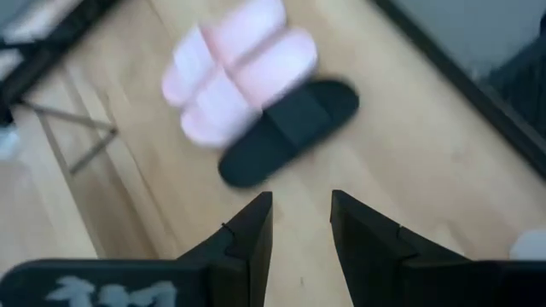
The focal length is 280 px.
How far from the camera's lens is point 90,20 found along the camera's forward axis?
1.912ft

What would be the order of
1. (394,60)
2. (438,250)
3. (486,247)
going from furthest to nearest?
(394,60)
(486,247)
(438,250)

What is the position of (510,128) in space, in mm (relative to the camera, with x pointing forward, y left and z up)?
(347, -302, 36)

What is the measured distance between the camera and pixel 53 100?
2.003 feet

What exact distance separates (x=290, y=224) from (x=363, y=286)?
362mm

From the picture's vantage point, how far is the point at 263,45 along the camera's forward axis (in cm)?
44.6

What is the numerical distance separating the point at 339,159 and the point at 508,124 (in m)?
0.218

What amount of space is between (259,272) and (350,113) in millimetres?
353

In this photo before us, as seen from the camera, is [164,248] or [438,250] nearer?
[438,250]

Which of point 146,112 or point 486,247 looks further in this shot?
point 146,112

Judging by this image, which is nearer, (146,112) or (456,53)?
(456,53)

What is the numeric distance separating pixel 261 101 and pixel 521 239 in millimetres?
388

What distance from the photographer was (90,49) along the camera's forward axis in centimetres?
59.5

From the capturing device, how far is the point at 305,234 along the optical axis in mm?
423

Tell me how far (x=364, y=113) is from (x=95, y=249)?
414 millimetres

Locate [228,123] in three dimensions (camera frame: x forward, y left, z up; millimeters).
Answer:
(429, 72, 52)

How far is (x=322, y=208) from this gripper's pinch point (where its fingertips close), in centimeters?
32.2

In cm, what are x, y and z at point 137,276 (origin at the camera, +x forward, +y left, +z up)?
(3.5, 1.8, -1.5)

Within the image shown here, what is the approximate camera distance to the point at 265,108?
0.412m

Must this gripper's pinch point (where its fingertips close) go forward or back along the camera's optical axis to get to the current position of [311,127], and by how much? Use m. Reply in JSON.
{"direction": "forward", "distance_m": 0.274}

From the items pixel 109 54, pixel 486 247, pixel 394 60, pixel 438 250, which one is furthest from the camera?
pixel 109 54

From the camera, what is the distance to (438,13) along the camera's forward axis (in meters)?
0.410

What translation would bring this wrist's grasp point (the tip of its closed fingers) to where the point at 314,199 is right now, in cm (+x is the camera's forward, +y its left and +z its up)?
(31.5, -5.1, -4.7)

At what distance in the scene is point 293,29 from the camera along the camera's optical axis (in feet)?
1.459

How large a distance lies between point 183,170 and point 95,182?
0.207 m

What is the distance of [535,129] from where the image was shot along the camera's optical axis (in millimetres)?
352

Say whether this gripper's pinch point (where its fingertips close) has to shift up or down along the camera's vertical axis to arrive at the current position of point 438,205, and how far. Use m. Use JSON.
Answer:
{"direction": "down", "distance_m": 0.050}
